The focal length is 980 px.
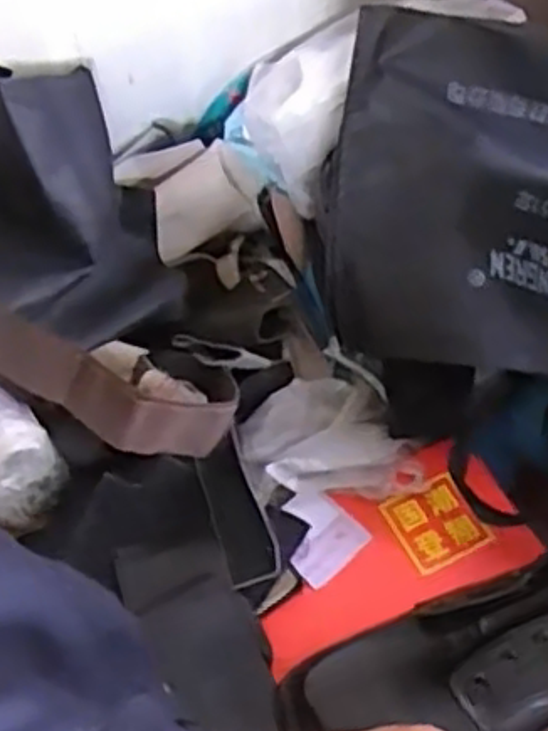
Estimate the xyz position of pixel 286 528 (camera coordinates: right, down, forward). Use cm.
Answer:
(0.9, 11.8, 70.7)

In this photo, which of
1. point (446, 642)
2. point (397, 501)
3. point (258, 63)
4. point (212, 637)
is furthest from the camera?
point (258, 63)

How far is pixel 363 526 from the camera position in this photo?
0.712 m

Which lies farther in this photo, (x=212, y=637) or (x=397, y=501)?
(x=397, y=501)

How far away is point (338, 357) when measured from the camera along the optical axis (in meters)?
0.760

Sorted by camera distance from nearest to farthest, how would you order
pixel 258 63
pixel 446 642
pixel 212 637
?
pixel 446 642
pixel 212 637
pixel 258 63

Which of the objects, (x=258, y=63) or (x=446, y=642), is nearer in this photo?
(x=446, y=642)

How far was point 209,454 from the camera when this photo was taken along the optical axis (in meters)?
0.726

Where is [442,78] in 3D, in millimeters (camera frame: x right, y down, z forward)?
(121, -206, 701)

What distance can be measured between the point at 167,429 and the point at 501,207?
28.0cm

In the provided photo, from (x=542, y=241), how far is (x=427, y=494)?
0.667ft

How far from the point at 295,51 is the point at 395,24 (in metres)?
0.148

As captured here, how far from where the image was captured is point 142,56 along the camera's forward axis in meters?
0.787

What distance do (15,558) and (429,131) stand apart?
47.7 centimetres

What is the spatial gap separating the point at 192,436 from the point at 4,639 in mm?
358

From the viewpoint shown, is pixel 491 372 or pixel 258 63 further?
pixel 258 63

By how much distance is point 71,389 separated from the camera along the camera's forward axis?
2.178 feet

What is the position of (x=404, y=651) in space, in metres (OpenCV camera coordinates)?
(0.079, 0.172, 0.591)

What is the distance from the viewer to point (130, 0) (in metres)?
0.748

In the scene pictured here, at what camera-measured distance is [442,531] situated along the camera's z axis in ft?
2.348

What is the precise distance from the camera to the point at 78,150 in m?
0.713

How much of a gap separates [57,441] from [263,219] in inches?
10.08

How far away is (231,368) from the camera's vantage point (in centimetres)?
72.8
